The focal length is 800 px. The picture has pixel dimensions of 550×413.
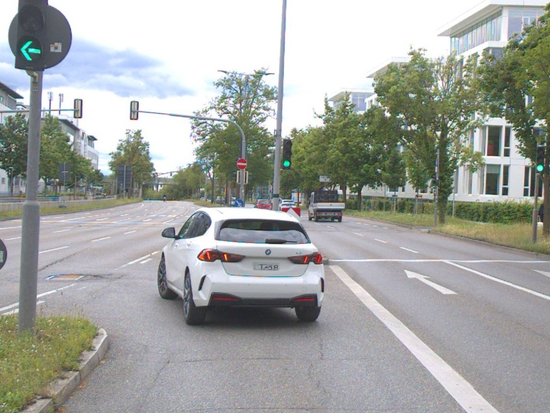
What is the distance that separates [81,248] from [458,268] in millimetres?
11867

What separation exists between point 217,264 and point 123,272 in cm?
857

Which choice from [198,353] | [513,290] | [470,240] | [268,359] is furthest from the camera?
[470,240]

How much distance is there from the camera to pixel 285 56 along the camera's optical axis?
23.7 m

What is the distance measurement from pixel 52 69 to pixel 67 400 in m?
3.08

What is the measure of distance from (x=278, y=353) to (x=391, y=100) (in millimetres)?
40729

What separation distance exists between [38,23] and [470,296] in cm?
919

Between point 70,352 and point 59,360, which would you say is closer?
point 59,360

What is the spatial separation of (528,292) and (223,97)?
169ft

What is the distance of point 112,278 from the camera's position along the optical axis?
16557 mm

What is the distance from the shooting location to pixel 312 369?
7817mm

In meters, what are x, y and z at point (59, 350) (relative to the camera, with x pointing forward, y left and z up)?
(7.30, 1.95, -1.24)

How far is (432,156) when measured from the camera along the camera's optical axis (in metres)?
49.2

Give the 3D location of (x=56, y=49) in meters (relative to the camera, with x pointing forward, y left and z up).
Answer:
(7.71, 2.08, 1.43)

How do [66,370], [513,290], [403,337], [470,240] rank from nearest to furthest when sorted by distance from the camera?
[66,370], [403,337], [513,290], [470,240]

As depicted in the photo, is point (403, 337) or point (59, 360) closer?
point (59, 360)

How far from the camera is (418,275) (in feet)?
57.8

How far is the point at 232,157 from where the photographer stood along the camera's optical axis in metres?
49.7

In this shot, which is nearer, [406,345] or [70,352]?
[70,352]

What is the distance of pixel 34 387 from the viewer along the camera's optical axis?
601 centimetres

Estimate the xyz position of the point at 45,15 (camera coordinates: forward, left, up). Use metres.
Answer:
(7.40, 2.10, 1.67)

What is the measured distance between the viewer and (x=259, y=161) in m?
50.4

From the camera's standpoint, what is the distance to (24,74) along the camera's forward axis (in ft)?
24.0
